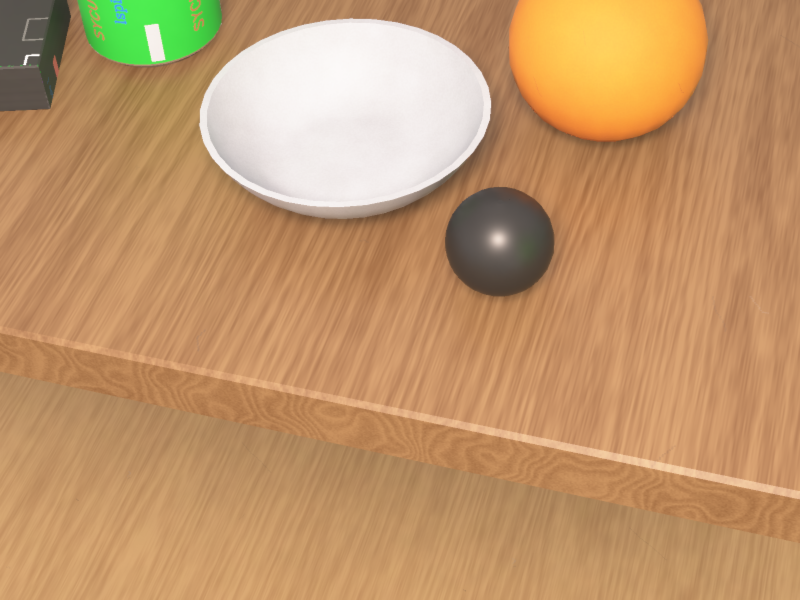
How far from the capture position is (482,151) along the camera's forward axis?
63.1cm

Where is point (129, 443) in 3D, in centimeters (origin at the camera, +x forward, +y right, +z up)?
(135.8, -25.5, -13.5)

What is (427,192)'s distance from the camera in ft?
1.903

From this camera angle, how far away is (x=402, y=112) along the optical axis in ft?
2.109

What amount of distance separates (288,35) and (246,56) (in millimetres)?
23

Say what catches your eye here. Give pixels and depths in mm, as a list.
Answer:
- ball (499,241): 541 mm

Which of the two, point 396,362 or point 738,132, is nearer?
point 396,362

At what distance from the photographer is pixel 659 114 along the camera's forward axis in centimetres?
59.9

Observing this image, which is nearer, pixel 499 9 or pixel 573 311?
pixel 573 311

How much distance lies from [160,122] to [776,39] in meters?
0.290

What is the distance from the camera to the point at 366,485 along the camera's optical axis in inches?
51.73

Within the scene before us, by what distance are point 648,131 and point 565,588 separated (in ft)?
2.292

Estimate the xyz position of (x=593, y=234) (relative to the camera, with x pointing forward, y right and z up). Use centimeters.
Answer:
(59.4, 8.0, 2.7)

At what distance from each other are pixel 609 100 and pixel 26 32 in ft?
0.890

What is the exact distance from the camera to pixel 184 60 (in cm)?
68.4

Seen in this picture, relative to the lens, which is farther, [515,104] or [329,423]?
[515,104]

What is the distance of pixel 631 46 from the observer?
57.6 cm

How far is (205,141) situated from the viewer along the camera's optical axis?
0.594 metres
